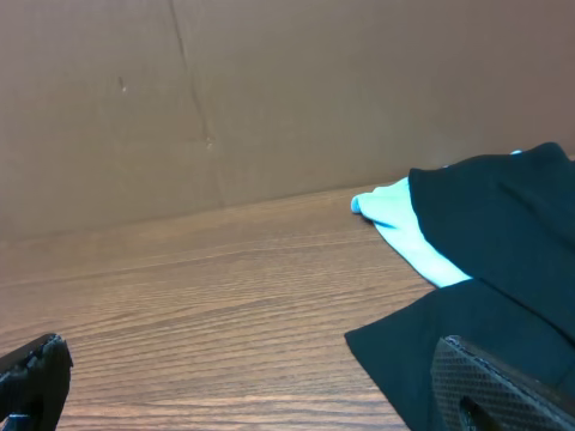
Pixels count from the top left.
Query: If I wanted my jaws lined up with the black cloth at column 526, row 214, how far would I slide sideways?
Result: right: 28.3 centimetres
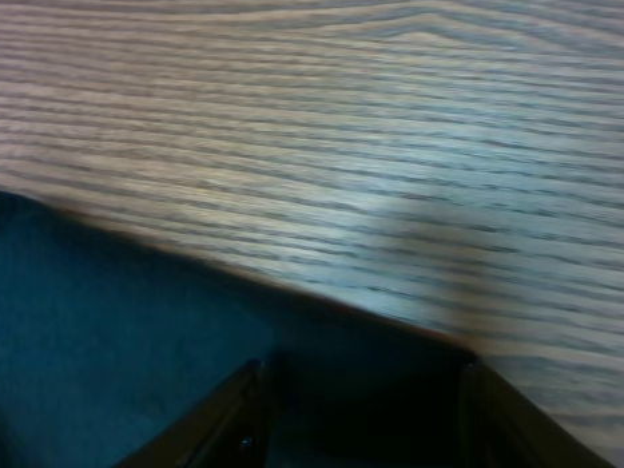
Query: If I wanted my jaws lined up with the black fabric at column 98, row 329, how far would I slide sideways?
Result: left: 7.4 centimetres
